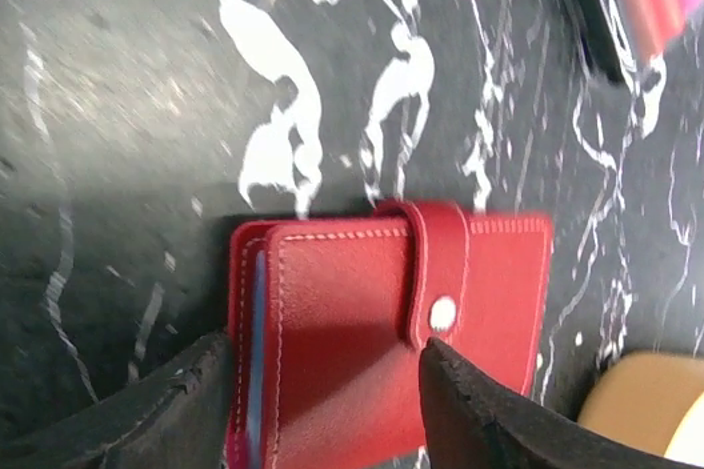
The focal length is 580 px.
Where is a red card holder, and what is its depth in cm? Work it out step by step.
Position in the image: (398, 277)
Edges: (386, 460), (391, 202)
Size in pixels = √((391 − 386)² + (460 − 202)²) = 258 px
Actual size ≈ 7.4 cm
Distance from the camera = focal length × actual size ÷ size in pixels = 580 × 7.4 ÷ 258 = 16.6 cm
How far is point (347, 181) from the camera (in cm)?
16.0
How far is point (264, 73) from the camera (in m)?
0.138
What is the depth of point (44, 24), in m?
0.111
